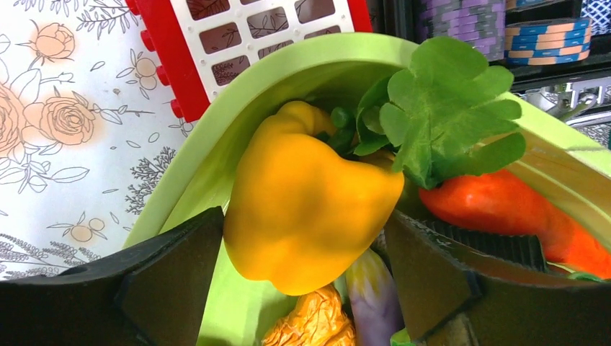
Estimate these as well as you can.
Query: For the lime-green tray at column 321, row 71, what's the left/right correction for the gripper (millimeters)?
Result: 7 millimetres to the right or so.
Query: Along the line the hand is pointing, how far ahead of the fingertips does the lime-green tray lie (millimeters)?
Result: Still 12 millimetres.
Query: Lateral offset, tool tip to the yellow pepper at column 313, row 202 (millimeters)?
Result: Estimate: 4 millimetres to the right.
